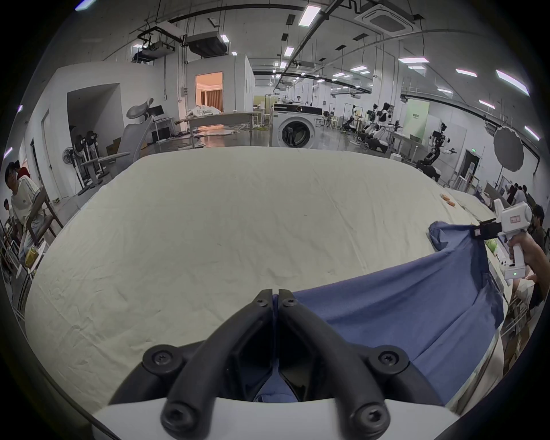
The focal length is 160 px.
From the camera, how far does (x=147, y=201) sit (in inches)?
15.27

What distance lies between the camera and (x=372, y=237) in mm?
320

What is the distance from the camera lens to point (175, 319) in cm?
17.2

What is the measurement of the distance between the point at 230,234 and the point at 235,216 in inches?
2.29

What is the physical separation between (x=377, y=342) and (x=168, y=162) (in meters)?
0.93

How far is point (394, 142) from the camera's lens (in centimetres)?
495.1

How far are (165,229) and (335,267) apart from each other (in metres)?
0.35

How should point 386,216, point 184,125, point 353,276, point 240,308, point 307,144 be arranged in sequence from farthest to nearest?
point 184,125, point 307,144, point 386,216, point 353,276, point 240,308

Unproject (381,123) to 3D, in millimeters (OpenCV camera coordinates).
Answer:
(3125, -2848, 3530)

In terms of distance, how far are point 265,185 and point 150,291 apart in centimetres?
39.1

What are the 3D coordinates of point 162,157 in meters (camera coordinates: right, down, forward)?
(-0.627, -0.346, 0.716)

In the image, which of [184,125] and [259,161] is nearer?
[259,161]

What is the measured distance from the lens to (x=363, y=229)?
0.34 meters

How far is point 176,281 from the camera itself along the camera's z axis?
0.22 m

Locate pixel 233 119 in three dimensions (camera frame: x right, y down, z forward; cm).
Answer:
(-47.3, -114.7, 157.6)

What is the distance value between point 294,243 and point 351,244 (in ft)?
0.38

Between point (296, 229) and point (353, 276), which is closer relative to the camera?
point (353, 276)

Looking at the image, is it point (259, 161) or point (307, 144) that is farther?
point (307, 144)

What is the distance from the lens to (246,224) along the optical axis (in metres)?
0.34

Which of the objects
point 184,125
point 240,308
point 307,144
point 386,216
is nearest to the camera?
point 240,308

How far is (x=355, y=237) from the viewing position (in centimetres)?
32.0

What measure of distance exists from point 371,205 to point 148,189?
725 millimetres

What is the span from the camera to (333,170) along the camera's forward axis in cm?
61.7
